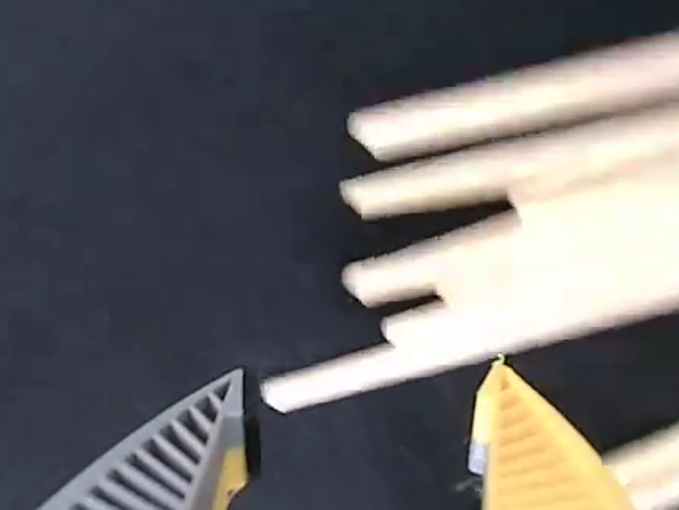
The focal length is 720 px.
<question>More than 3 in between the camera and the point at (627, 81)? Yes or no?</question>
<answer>Yes.</answer>
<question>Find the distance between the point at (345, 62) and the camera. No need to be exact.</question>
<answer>15 cm.</answer>
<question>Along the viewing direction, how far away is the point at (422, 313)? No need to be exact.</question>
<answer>15 cm.</answer>
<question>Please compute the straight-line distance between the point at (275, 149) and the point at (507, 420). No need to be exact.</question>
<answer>8 cm.</answer>
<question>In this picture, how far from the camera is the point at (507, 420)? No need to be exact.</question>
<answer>11 cm.</answer>
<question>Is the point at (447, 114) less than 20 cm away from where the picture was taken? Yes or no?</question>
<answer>Yes.</answer>
